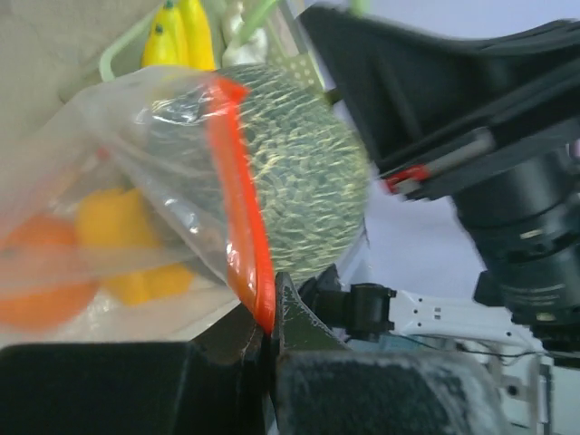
Please report the distance between the lens and the point at (513, 161). Tell me briefly.
Answer: 14.4 cm.
For the log: distance between the point at (504, 192) and the point at (291, 323)? Tell me briefly.
Answer: roughly 12.9 cm
How far back is the point at (504, 192) relative to the point at (291, 323), as seen by the camera? Tell me briefly.
Answer: Just about 7.4 cm.
